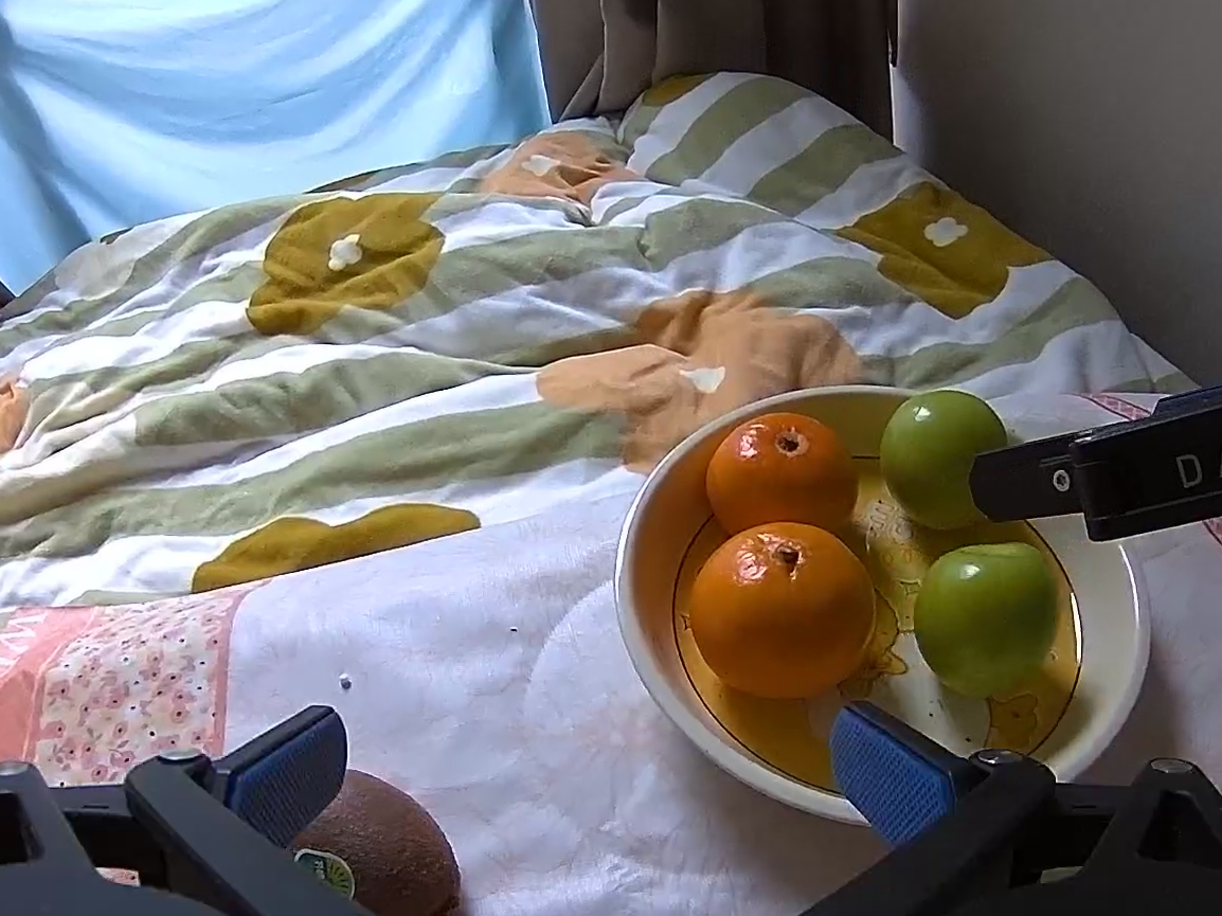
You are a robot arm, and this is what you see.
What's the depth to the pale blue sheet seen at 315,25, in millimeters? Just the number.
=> 1116
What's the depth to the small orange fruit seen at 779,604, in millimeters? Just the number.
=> 240
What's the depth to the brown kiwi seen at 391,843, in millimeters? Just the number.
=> 218
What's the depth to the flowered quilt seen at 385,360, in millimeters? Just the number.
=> 751
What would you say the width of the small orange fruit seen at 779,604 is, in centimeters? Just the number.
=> 6.1
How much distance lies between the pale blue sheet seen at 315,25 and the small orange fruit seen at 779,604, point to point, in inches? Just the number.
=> 54.1
